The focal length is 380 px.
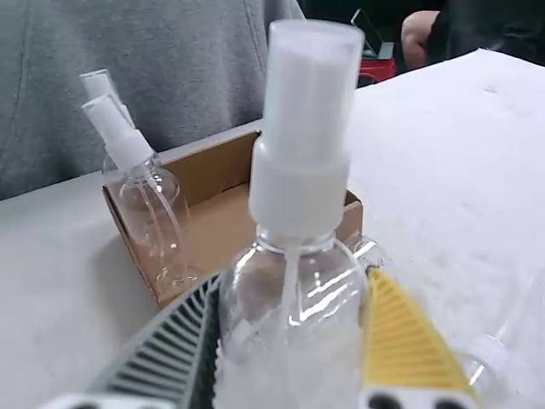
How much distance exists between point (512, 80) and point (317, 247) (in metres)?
0.63

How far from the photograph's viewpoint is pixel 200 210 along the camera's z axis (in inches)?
16.22

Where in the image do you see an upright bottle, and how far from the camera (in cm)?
(294, 256), 10.6 cm

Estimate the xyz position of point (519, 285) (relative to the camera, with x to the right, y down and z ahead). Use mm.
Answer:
(177, 55, 278)

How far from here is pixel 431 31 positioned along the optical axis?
1264 mm

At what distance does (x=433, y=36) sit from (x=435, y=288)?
1224 mm

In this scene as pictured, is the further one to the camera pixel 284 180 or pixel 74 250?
pixel 74 250

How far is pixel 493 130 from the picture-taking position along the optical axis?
0.48 m

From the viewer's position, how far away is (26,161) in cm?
47.1

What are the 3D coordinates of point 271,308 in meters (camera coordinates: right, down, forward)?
(-0.001, 0.028, 0.107)

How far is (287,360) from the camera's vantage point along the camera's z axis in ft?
0.36

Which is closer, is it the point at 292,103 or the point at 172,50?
the point at 292,103

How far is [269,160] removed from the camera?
0.09m

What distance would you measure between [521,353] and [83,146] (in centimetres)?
49.3

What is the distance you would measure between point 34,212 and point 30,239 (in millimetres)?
52

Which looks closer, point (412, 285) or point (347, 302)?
point (347, 302)

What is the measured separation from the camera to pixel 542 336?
0.24 m

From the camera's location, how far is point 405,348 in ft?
0.29
